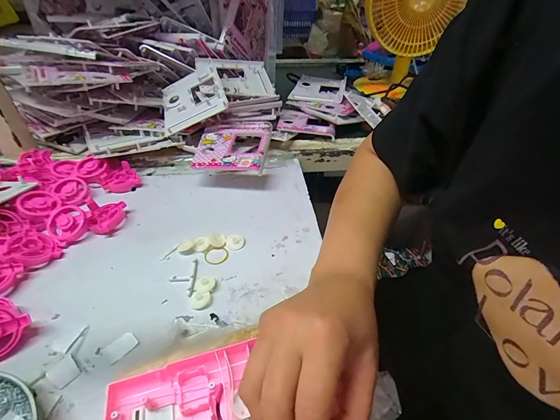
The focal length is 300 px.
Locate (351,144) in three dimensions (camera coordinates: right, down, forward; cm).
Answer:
(13.2, -12.3, 56.4)

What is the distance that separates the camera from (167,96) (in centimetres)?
57.4

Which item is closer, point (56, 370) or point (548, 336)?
point (548, 336)

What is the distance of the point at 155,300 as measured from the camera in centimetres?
33.6

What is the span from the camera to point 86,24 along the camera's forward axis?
0.58m

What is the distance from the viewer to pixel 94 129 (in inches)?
21.83

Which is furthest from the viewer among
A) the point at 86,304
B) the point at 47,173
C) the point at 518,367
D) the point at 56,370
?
the point at 47,173

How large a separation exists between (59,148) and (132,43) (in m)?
0.24

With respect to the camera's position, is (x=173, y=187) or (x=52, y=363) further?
(x=173, y=187)

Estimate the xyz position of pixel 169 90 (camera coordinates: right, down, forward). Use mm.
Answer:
(-212, -228, 580)

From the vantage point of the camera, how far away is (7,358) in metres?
0.28

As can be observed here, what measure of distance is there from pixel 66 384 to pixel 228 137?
0.38 metres

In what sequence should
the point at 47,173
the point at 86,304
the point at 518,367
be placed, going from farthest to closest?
the point at 47,173
the point at 86,304
the point at 518,367

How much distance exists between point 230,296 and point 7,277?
24.7cm

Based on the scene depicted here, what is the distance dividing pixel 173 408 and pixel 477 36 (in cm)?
35.3

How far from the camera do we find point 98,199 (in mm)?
472

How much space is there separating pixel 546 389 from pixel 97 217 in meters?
0.48

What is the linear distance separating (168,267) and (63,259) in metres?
0.14

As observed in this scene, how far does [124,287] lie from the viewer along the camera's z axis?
0.34m

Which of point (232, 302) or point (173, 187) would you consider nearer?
point (232, 302)

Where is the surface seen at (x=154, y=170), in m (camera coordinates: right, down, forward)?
(-0.217, -0.069, 0.526)

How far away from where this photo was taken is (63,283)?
1.150 feet

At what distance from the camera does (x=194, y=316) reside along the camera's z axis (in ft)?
1.05
